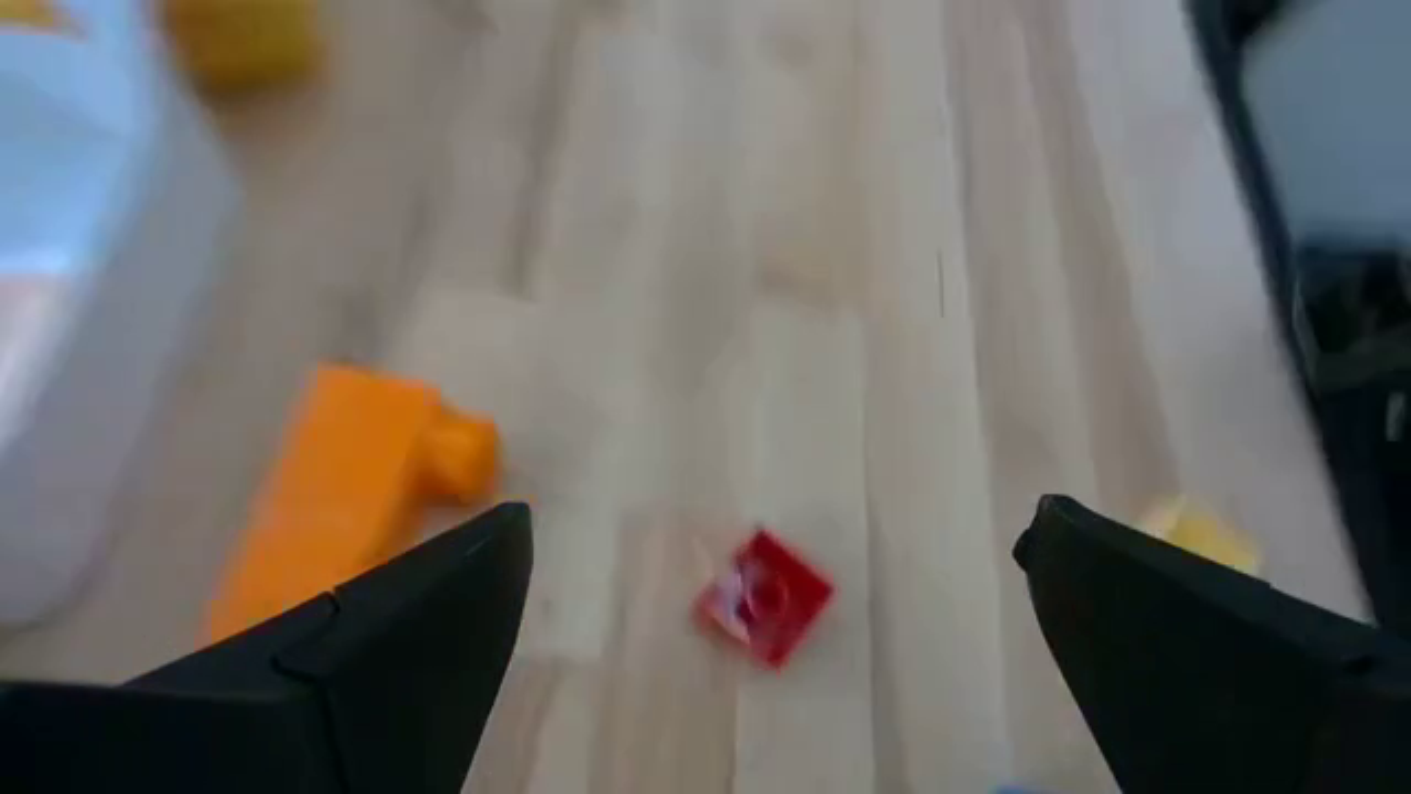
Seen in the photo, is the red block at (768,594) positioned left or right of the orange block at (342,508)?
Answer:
right
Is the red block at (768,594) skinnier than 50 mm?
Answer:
yes
